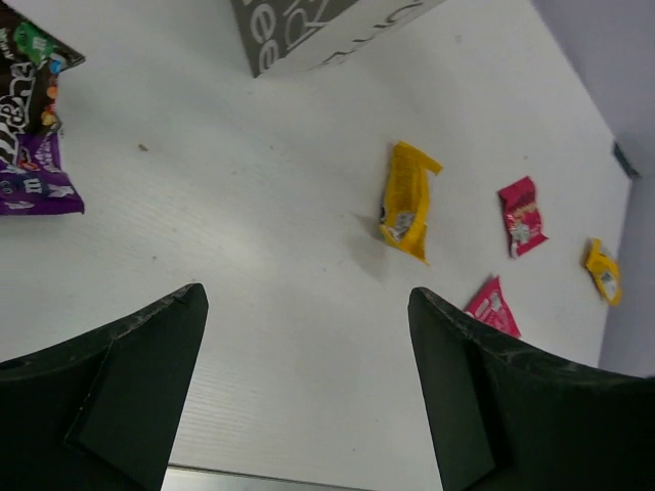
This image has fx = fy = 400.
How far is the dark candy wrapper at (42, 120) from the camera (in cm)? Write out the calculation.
Physical size ≈ 10.4 cm
Edge pixels: (42, 30), (42, 214)
Size in the image = 214 - 30 = 184 px
Depth = focal length · physical size / size in the image = 400 · 10.4 / 184 = 22.6 cm
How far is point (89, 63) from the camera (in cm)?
27.0
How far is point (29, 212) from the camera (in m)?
0.230
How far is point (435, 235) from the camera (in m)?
0.476
